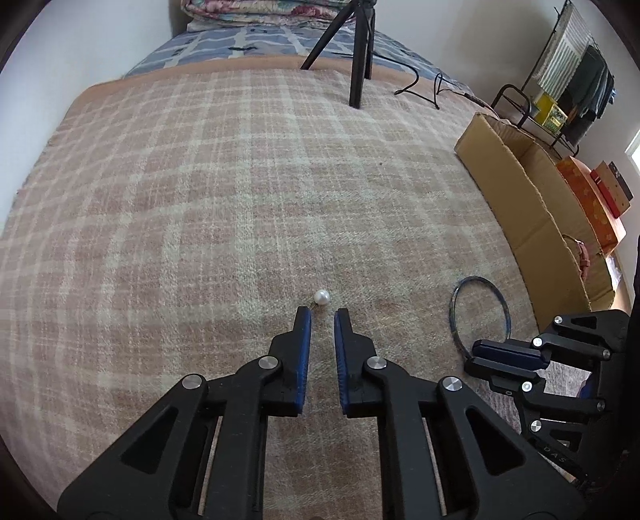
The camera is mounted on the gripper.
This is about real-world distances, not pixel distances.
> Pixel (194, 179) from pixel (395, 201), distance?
16.2 cm.
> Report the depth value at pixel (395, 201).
19.2 cm.
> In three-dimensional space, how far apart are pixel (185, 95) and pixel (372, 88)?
27.2 cm.
